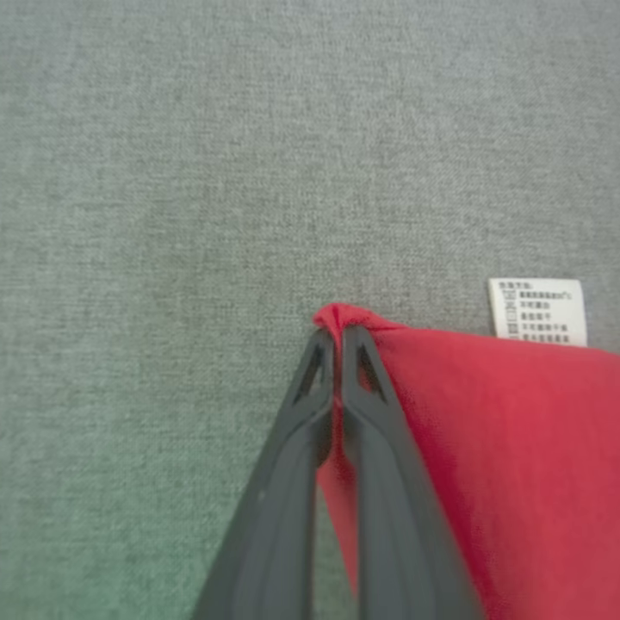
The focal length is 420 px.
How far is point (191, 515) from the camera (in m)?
0.09
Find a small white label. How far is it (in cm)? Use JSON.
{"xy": [536, 304], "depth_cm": 11.1}
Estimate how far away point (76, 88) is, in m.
0.11
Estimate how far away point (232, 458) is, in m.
0.10
